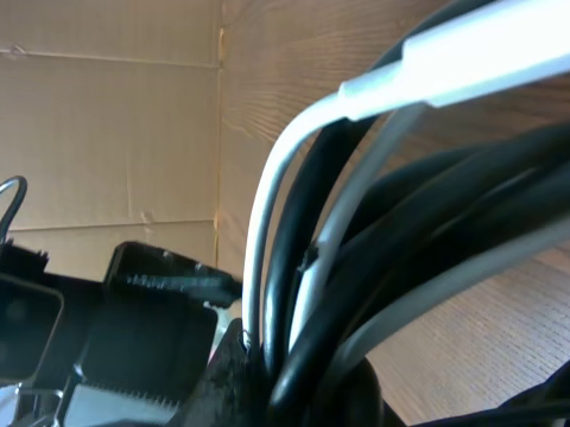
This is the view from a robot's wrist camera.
The 3D distance between the spot at pixel (x=292, y=31) and the spot at pixel (x=450, y=342) comes to 405 mm.
Seen from the camera, the spot at pixel (x=350, y=74) lies at a depth of 364 mm.
Measured from the camera, the spot at pixel (x=126, y=190) is 906 mm away.
